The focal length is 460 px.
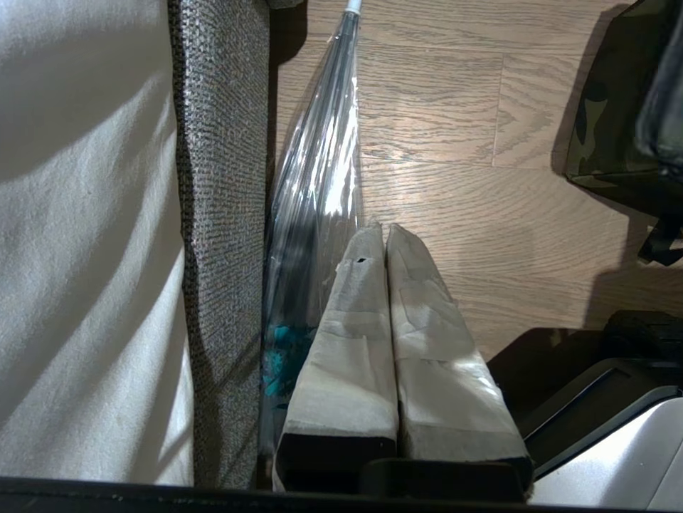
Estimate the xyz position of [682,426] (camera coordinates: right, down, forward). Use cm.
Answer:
(24.8, 12.3, 33.4)

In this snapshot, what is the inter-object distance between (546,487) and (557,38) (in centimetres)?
48.2

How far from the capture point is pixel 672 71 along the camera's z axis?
37.6 centimetres

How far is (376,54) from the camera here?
1.803ft

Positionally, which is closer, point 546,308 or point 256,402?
point 256,402

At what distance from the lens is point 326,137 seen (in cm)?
54.0

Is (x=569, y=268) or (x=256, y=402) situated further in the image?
(x=569, y=268)

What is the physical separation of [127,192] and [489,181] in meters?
0.470

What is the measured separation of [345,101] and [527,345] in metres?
0.382

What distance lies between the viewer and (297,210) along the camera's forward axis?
53.7 cm

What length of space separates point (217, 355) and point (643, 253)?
52.2cm

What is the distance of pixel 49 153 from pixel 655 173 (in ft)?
1.510

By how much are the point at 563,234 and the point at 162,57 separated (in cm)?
50.9

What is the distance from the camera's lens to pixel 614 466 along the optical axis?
1.115 ft

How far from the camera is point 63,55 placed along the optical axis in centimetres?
14.2

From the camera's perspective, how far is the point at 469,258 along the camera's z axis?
0.580 meters

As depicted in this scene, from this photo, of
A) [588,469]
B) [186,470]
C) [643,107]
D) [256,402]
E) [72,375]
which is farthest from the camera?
[256,402]

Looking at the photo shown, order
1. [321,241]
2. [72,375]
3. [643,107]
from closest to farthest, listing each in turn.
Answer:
[72,375], [643,107], [321,241]

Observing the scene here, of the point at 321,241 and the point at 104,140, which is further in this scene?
the point at 321,241

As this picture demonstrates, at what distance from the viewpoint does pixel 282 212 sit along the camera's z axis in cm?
53.7

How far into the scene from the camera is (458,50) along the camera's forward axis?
1.795ft

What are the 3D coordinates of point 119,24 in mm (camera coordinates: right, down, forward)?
(-85, -88, 175)

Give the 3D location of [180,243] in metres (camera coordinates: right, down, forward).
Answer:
(-0.088, -0.007, 0.249)
